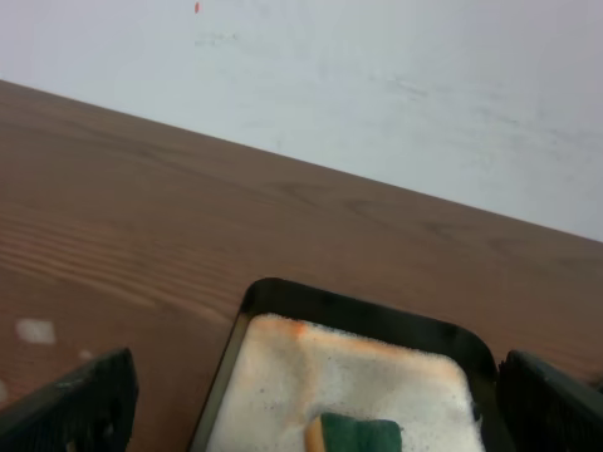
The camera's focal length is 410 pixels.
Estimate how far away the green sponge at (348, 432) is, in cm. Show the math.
True size ≈ 5.5 cm
Endpoints: (305, 432), (400, 432)
Apparent size = 400 − 305 = 95 px
Depth = focal length × true size / apparent size = 410 × 5.5 / 95 = 23.7 cm
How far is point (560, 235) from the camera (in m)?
0.624
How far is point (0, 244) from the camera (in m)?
0.321
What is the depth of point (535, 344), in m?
0.385
